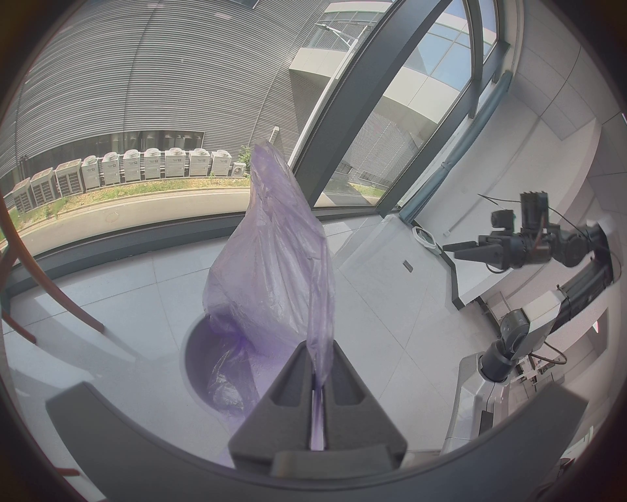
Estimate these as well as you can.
Which sits in front relative to the camera, point (216, 184) or point (225, 230)? Format: JSON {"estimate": "point (216, 184)"}
How much distance separates the camera from point (438, 367), in centimeters? Format: JSON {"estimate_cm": 75}
how far between point (449, 347) and point (216, 184)
Give it in centimeters. Format: JSON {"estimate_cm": 173}
I need to know which is nearer the camera, point (381, 323) or point (449, 347). Format: JSON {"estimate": "point (381, 323)"}
Work out how far point (292, 132) is from the camera's viewpoint. Give it in centimeters. Format: JSON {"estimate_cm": 61}
